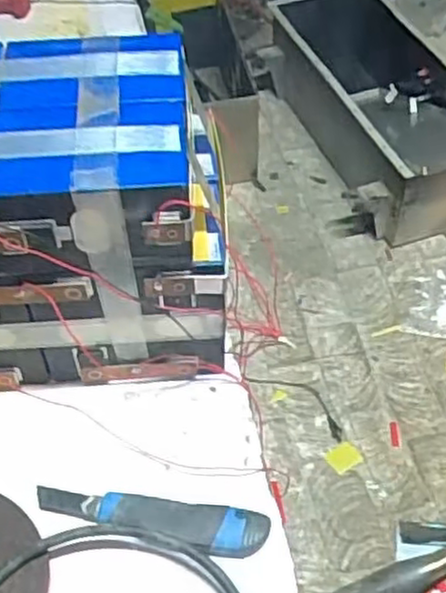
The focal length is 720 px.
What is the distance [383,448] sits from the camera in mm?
1437

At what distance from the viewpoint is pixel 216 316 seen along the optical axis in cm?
61.5

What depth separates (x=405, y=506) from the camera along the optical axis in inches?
53.12

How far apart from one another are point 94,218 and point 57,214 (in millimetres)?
26

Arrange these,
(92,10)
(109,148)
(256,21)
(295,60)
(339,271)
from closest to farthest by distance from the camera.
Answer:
1. (109,148)
2. (92,10)
3. (339,271)
4. (295,60)
5. (256,21)

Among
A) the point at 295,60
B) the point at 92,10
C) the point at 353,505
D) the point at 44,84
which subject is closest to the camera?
the point at 44,84

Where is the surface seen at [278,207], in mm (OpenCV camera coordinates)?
(146, -233, 1936)

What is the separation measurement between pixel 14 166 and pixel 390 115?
1.628 m

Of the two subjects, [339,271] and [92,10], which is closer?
[92,10]

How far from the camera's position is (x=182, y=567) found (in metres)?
0.557

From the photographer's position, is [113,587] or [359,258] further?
[359,258]

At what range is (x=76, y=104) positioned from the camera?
573 millimetres

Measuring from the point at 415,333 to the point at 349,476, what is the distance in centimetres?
39.1

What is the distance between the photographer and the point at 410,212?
1.751 meters

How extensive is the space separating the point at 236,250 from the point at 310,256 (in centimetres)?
18.7

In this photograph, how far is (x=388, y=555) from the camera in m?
1.295

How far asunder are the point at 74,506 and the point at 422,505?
0.937 m

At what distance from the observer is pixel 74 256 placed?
0.555 meters

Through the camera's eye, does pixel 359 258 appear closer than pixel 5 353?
No

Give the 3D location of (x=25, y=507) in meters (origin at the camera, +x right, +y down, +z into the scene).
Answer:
(-0.167, 0.178, 0.593)

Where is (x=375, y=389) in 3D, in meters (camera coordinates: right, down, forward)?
(0.328, 0.201, 1.540)

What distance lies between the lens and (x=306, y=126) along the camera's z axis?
2212mm

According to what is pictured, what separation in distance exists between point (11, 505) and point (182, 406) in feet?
0.575
